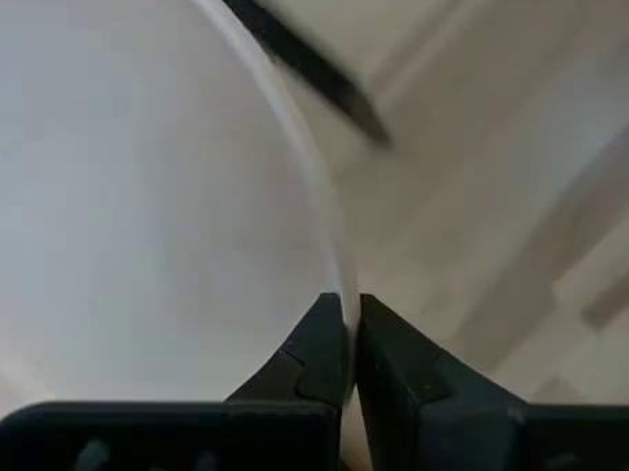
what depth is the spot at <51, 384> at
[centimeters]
I'd estimate 15.2cm.
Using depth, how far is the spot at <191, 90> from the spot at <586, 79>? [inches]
Best guess: 12.4in.
